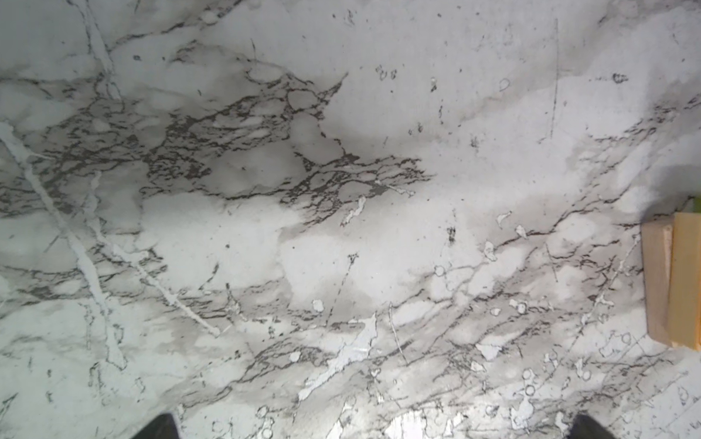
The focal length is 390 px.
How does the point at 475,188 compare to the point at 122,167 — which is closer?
the point at 122,167

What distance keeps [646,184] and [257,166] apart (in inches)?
7.78

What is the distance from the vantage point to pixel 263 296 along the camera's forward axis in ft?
0.581

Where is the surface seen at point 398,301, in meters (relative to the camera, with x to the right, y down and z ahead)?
(0.023, 0.036, 0.185)

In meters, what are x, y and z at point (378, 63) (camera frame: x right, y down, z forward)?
(0.014, -0.066, 0.177)

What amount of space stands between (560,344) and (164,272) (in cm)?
19.3

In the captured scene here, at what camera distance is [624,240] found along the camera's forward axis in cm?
19.9

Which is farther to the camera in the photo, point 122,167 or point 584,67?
point 584,67

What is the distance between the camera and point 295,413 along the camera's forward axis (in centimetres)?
18.2

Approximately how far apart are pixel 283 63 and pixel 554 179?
0.140 m

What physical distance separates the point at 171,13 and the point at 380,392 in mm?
180

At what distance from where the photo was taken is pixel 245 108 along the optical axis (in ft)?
0.561

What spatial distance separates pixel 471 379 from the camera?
19.3 cm

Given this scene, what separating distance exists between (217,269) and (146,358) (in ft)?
0.150

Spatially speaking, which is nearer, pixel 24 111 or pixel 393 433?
pixel 24 111

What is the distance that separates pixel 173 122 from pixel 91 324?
85mm

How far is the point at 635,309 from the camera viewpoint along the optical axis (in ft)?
0.665

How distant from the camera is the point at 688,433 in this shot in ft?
0.698

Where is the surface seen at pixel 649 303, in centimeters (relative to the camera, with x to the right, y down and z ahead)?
(15.9, 4.1, 20.0)

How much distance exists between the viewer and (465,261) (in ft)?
0.618

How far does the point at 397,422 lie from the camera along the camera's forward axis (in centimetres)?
18.9
